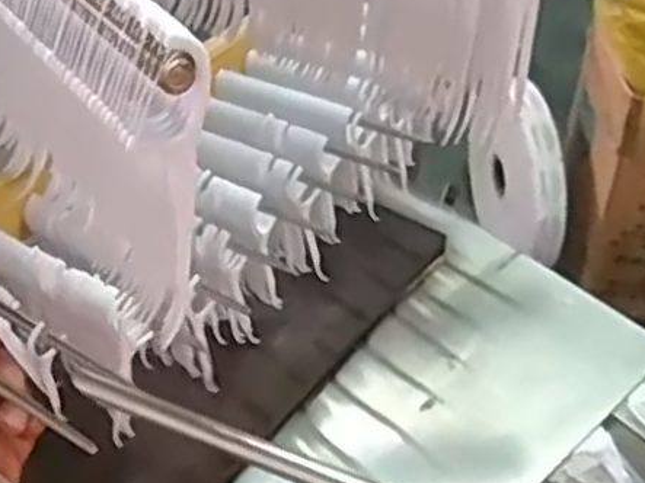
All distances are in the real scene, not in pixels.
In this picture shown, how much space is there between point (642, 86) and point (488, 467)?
1.187 meters

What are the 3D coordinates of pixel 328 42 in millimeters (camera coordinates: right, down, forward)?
(2, -61, 276)

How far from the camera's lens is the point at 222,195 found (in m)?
0.417

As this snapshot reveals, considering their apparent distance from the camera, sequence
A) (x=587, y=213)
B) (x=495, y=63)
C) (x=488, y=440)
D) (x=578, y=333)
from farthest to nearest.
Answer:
(x=587, y=213), (x=578, y=333), (x=488, y=440), (x=495, y=63)

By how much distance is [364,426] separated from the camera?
490mm

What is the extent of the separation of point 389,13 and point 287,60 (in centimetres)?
4.1

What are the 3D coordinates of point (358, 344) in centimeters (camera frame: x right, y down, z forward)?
(2.0, 5.7, 52.6)

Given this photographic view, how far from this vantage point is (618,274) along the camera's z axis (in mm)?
1780

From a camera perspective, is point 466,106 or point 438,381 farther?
point 438,381

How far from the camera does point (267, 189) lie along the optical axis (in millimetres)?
439

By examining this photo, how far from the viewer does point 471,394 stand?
0.512m

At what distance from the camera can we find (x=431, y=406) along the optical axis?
50.4cm

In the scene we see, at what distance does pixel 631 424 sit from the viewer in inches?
50.87

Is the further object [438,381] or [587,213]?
[587,213]

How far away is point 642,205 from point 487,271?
116.8 cm

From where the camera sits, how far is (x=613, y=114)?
1607 millimetres

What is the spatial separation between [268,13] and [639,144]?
1.380 m

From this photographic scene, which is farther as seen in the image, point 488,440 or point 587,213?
point 587,213

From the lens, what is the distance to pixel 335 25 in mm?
272

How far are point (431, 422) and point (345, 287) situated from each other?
93mm

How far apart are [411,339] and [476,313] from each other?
0.048 meters

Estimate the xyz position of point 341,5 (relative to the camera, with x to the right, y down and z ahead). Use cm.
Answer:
(0.6, -7.1, 26.7)

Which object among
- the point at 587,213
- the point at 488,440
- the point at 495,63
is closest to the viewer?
the point at 495,63
